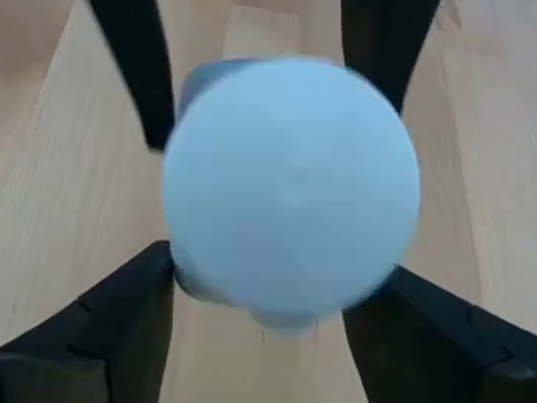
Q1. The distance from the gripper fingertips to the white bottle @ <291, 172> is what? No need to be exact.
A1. About 4 centimetres.

